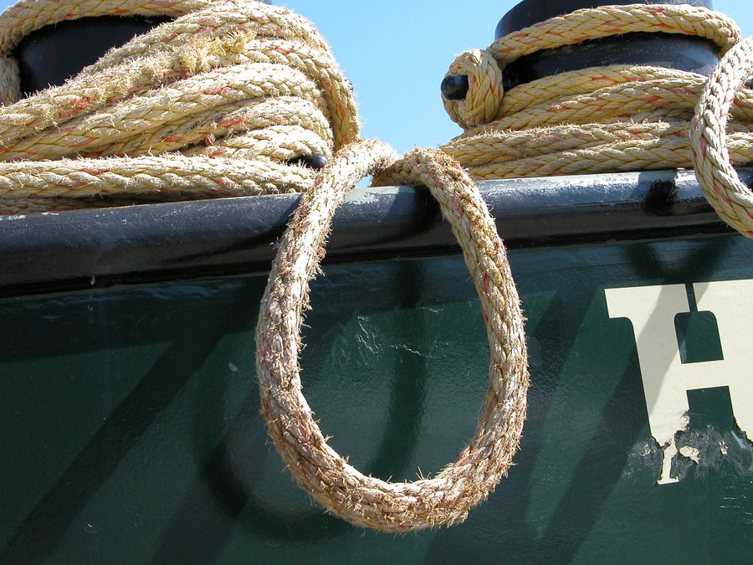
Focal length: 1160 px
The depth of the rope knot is 6.5 ft.
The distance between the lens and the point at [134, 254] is 5.0 ft.
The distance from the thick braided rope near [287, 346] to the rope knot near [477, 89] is 2.6 ft.
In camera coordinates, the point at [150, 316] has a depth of 5.1 ft.
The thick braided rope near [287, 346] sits 4.4 ft from the camera.
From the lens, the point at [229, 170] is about 5.2 ft away.
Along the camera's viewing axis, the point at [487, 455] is 4.5 ft out.
